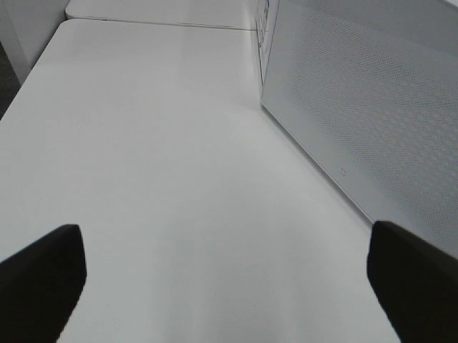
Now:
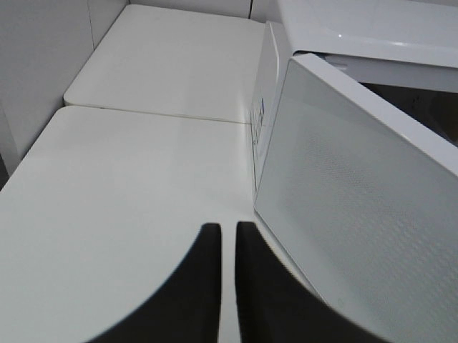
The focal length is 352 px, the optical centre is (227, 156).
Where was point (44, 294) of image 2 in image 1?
[68, 178]
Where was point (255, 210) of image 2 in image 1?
[262, 105]
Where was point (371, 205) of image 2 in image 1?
[373, 66]
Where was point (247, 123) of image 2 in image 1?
[253, 29]
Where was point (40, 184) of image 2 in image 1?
[52, 89]
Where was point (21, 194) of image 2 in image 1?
[36, 98]
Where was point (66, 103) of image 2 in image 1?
[68, 17]
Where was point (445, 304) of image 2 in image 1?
[441, 146]
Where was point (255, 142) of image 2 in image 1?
[260, 43]
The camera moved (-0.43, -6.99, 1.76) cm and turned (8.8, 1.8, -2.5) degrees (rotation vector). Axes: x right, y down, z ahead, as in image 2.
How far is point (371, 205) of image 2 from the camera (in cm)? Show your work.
Same point in image 1: (373, 66)
Lens distortion: small
Without the rotation = (373, 66) rotated by (-8.8, -1.8, 2.5) degrees = (359, 128)
Disparity in y = 128 − 205 = -77 px
Pixels from centre = 128 − 156 = -28 px
Depth = (focal length × move down − pixels from centre × move ahead) / disparity = (352 × (-6.99) − (-28) × 1.76) / (-77) = (-2460.48 − (-49.28)) / (-77) = -2411.2 / (-77) = 31.3 cm
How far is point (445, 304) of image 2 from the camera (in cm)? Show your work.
Same point in image 1: (441, 146)
Lens distortion: small
Without the rotation = (441, 146) rotated by (-8.8, -1.8, 2.5) degrees = (427, 209)
Disparity in y = 209 − 304 = -95 px
Pixels from centre = 209 − 156 = 53 px
Depth = (focal length × move down − pixels from centre × move ahead) / disparity = (352 × (-6.99) − 53 × 1.76) / (-95) = (-2460.48 − 93.28) / (-95) = -2553.76 / (-95) = 26.9 cm
